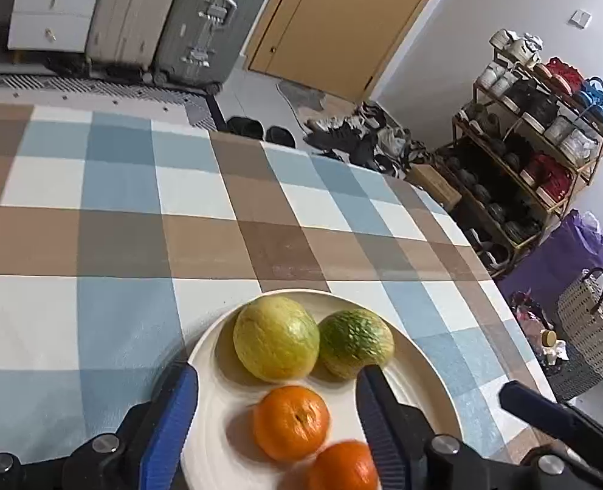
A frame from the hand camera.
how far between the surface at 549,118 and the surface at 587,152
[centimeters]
about 21.8 cm
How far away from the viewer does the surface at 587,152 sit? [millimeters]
about 1146 mm
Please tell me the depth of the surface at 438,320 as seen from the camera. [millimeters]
about 358 mm
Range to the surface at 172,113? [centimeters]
about 132.1 cm
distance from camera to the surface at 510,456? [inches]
about 10.7 in
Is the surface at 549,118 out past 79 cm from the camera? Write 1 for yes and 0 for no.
1
